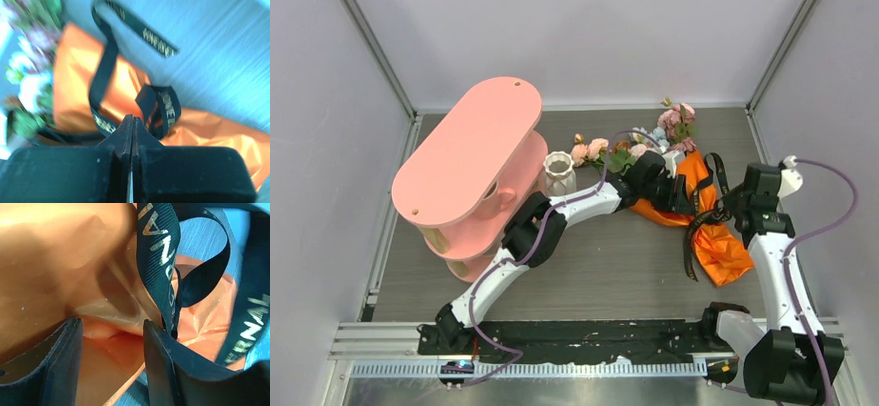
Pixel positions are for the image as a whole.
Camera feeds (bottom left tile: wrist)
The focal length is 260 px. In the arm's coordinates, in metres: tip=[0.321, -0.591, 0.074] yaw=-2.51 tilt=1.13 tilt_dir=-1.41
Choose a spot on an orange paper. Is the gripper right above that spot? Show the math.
Orange paper: at (4, 231)
Going straight down, the gripper lands at: (111, 323)
Error right in the picture ≈ -0.068 m
Error up in the picture ≈ 0.036 m
Picture right, in the arm's axes = (cos(yaw), sin(yaw)) = (cos(-2.51), sin(-2.51)) = (-0.807, -0.590)
Picture up, in the arm's axes = (-sin(yaw), cos(yaw)) = (0.590, -0.807)
Move = error right * picture right + error up * picture up = -0.068 * (-0.807, -0.590) + 0.036 * (0.590, -0.807) = (0.076, 0.011) m
New position = tip + move = (0.321, -0.591) + (0.076, 0.011) = (0.397, -0.580) m
Distance to move = sqrt(0.076^2 + 0.011^2) = 0.077 m
Lined up (within 0.02 m)? 0.077 >= 0.02, so no
